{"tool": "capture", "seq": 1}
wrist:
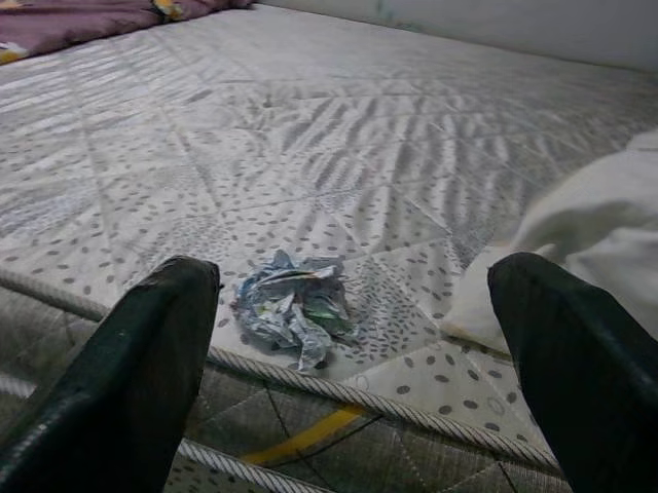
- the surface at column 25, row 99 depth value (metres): 0.547
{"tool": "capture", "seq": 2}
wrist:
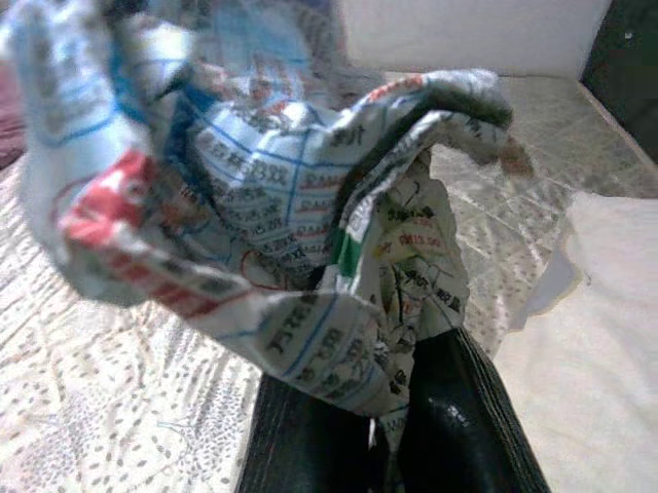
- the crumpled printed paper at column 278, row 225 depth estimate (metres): 0.063
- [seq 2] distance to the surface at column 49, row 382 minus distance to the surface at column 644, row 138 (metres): -0.368
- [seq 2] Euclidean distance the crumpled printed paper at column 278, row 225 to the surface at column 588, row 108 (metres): 1.123
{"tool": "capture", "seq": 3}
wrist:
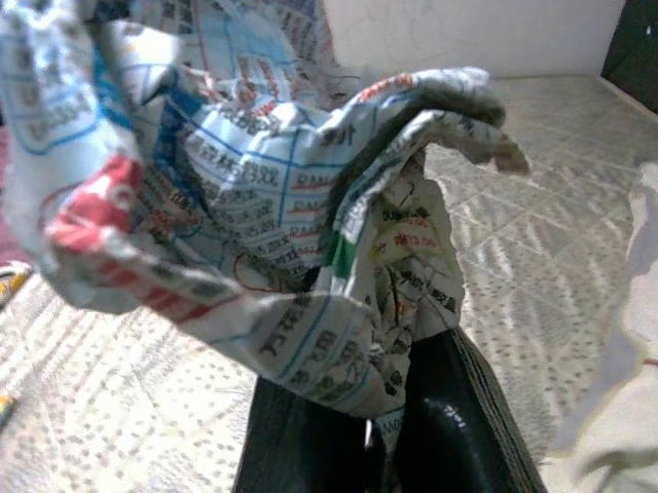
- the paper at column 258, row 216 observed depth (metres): 0.063
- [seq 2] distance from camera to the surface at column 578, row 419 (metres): 0.295
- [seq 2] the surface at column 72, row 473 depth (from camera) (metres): 0.393
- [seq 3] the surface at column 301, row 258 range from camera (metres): 0.065
